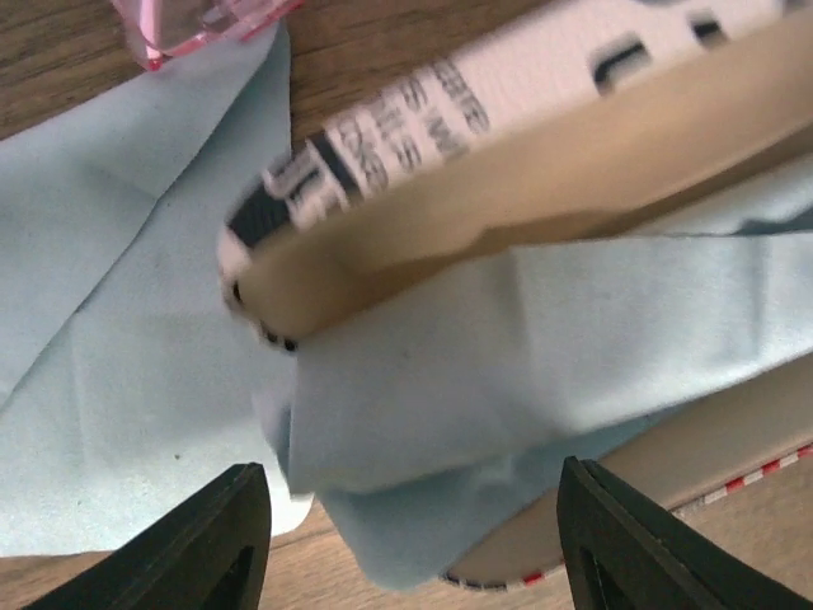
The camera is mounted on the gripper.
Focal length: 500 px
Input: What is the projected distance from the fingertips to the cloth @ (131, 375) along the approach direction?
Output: Estimated 2.9 cm.
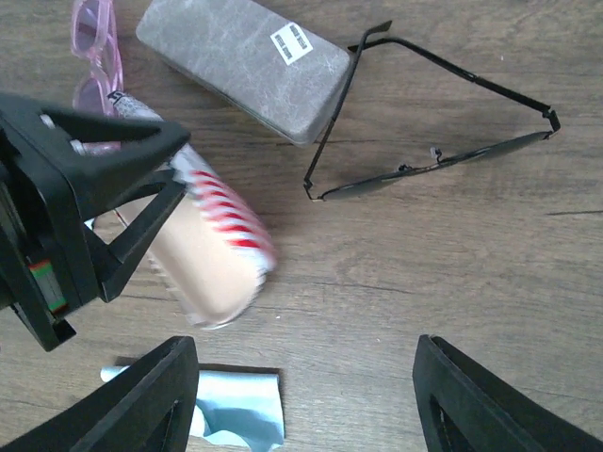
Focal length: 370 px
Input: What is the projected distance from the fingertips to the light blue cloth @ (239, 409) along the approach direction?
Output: Estimated 11.3 cm.
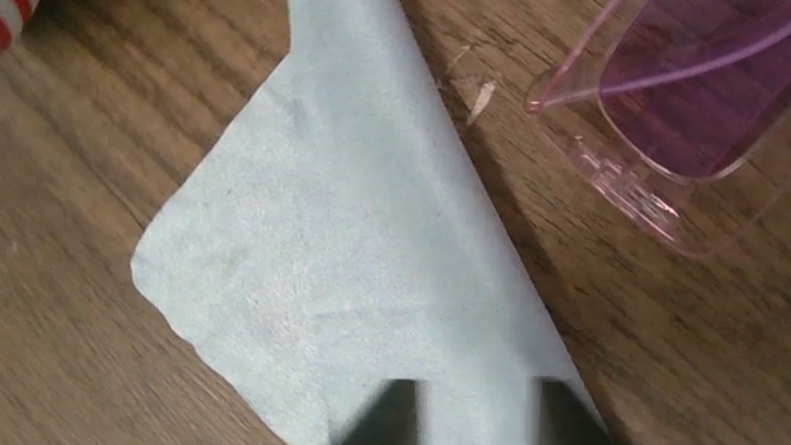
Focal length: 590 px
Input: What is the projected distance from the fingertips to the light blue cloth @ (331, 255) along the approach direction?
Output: Estimated 5.1 cm.
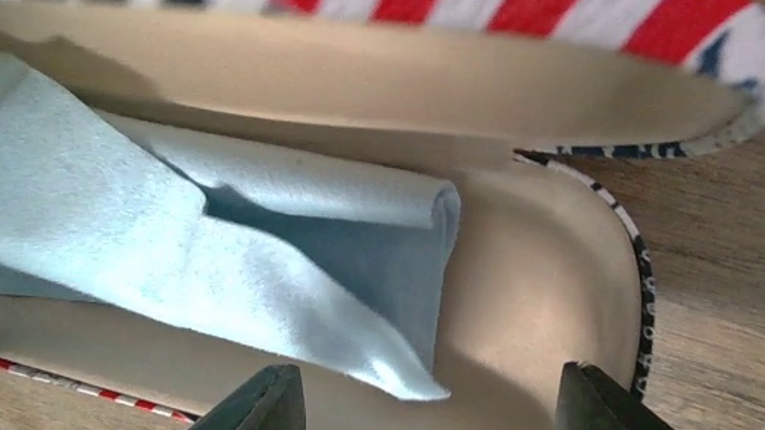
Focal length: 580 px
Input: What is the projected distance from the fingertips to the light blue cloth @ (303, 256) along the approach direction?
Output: Estimated 1.4 cm.
